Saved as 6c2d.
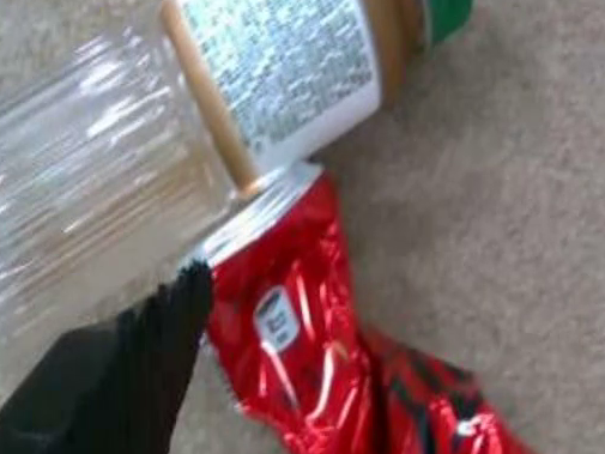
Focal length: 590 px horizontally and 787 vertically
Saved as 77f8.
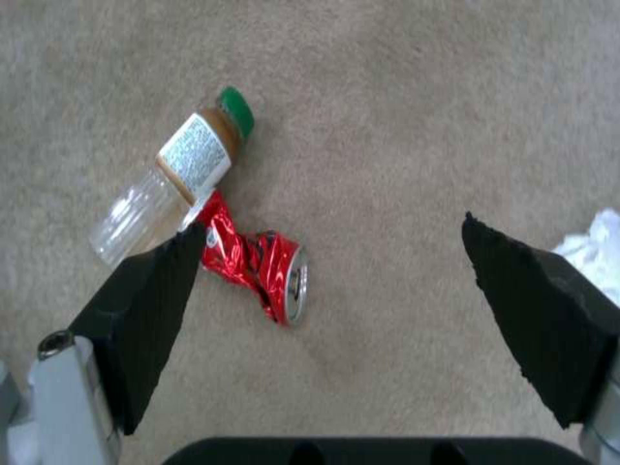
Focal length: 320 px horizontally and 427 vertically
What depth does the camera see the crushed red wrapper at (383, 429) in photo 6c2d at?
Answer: roughly 14.9 cm
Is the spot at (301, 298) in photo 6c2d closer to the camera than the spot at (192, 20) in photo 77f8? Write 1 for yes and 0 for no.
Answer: 1
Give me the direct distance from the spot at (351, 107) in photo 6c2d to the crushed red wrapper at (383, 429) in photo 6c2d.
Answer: roughly 7.5 cm
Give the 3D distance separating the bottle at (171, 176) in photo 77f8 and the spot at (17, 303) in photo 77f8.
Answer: roughly 18.9 cm
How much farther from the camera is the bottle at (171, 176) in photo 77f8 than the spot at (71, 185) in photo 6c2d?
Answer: 11.2 cm
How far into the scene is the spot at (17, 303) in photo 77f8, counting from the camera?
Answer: roughly 30.9 cm
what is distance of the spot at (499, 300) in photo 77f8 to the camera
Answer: roughly 10.3 cm
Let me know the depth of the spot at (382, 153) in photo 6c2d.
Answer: roughly 21.4 cm
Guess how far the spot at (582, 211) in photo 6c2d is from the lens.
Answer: roughly 19.9 cm
